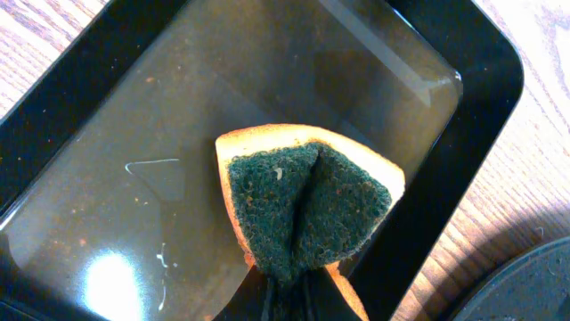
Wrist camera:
(1) Range to point (469, 191) (centimeters)? Reply in plain English.
Solution: Somewhere near 21.1 cm.
(2) In terms of distance to the camera, which is greater: the sponge at (303, 201) or point (234, 275)? Reply in plain English.
Solution: Point (234, 275) is deeper.
(3) From where this photo was taken, how far away is point (175, 61) (centimeters)? Reply in plain English.
Solution: Somewhere near 15.4 cm.
(4) From the camera, how far is point (355, 33) (centimeters)? Reply in plain English.
Solution: It's 18.1 cm away.
(5) Guess how far point (158, 119) is from the lens. Give it in centimeters. Reply in plain English.
Solution: Approximately 15.2 cm.
(6) What's the depth of point (100, 97) in this frame (centimeters)? Reply in plain English.
Solution: 14.2 cm from the camera.
